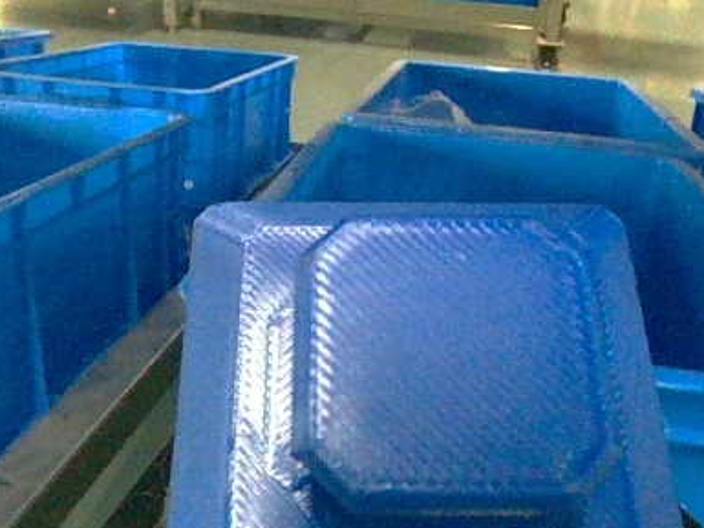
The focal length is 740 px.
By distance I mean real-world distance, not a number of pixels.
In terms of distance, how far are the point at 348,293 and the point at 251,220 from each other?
0.012 metres

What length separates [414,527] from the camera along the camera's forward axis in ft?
0.196

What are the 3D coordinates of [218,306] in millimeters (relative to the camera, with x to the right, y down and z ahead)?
(-12, 4, 67)

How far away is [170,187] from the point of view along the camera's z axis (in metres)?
0.667

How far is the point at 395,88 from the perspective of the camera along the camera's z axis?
0.983 m

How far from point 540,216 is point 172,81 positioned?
1.200 m

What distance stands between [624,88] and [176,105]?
2.019 feet

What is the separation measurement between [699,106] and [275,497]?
1114mm

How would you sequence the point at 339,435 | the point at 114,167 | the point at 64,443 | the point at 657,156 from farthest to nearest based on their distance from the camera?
the point at 657,156
the point at 114,167
the point at 64,443
the point at 339,435

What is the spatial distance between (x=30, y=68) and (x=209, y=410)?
1.031 m

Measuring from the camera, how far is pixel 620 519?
0.062 metres

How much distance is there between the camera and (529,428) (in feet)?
0.196

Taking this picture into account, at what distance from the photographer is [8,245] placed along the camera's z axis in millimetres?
429

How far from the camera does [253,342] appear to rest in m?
0.064

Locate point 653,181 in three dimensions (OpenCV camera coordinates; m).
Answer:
(0.269, -0.073, 0.669)

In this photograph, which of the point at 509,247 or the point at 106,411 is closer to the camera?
the point at 509,247

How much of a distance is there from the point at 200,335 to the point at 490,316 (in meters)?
0.026

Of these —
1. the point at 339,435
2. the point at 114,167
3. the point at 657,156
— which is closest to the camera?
the point at 339,435

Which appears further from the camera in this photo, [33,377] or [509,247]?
[33,377]

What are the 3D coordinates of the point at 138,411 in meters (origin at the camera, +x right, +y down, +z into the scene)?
(-0.147, 0.102, 0.499)

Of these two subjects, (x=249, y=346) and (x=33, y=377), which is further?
(x=33, y=377)

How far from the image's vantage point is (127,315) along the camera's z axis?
601 millimetres

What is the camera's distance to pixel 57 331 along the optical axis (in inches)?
19.44
